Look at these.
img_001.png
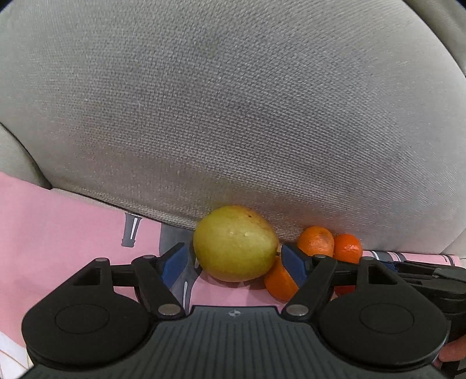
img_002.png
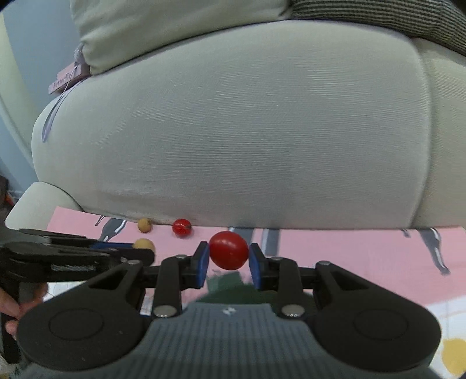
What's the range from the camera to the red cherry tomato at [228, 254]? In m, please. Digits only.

0.133

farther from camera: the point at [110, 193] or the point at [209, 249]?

point at [110, 193]

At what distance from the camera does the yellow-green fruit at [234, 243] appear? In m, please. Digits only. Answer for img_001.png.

0.148

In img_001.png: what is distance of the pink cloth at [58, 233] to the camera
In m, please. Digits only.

0.134

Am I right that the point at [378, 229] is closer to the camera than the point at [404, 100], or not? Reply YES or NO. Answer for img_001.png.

NO.

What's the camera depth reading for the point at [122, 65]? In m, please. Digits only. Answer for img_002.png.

0.279

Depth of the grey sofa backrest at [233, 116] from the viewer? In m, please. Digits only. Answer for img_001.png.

0.146

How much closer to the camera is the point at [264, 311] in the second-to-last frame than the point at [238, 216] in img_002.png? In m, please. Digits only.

0.260

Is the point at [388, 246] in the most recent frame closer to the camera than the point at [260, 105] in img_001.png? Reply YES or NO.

NO.

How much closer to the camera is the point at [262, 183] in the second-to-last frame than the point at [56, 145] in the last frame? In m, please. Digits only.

0.179

